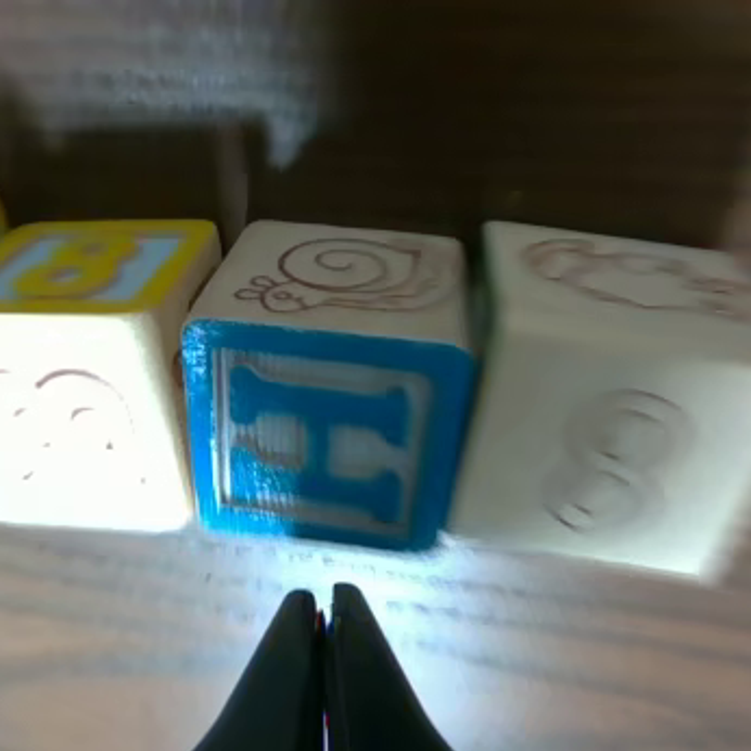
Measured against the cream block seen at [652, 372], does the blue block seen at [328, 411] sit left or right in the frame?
left
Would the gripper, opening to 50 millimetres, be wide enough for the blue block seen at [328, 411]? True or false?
true
